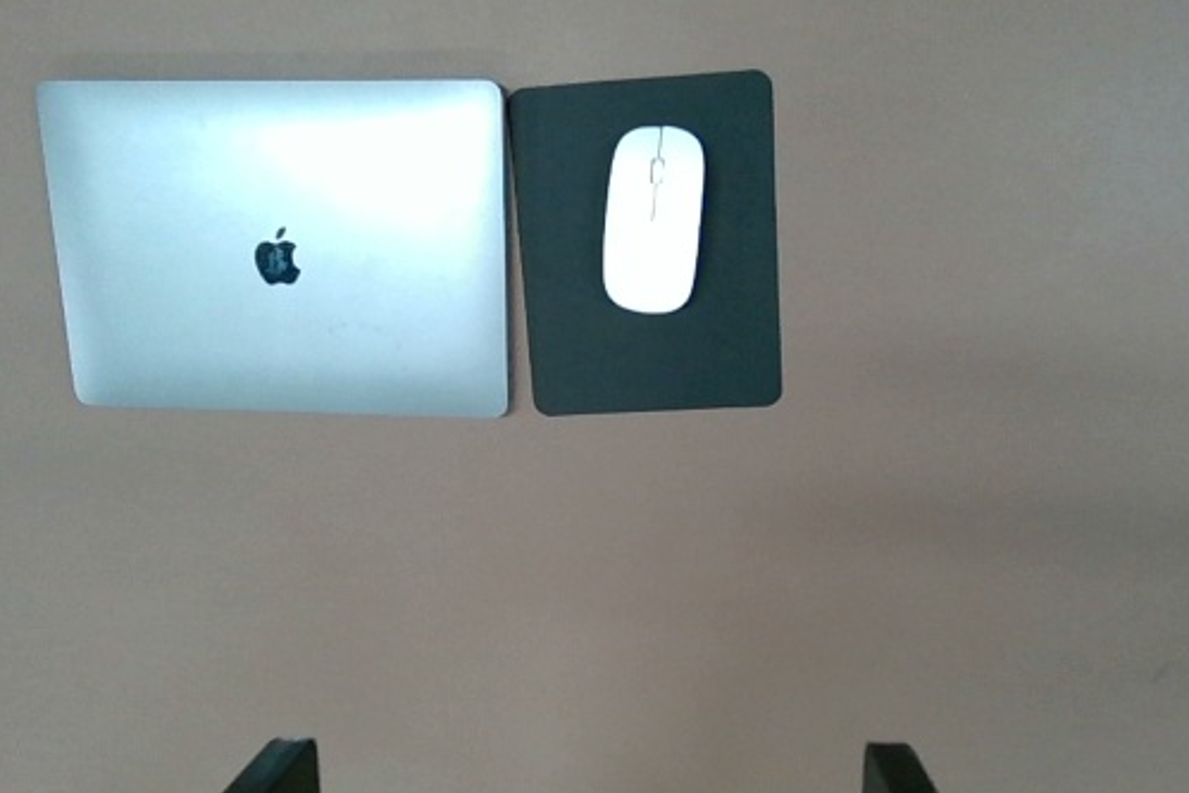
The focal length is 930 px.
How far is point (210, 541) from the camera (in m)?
0.66
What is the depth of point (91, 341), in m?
0.63
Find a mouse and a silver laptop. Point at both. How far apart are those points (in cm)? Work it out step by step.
Mouse: pixel (654, 205), depth ≈ 57.1 cm
Silver laptop: pixel (284, 246), depth ≈ 59.7 cm
Gap across the image ≈ 24.0 cm
Depth gap = 59.7 - 57.1 = 2.6 cm
Total distance = √(gap across the image² + depth gap²) = √(24.0² + 2.6²) = 24.1 cm
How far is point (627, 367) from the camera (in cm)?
60.8
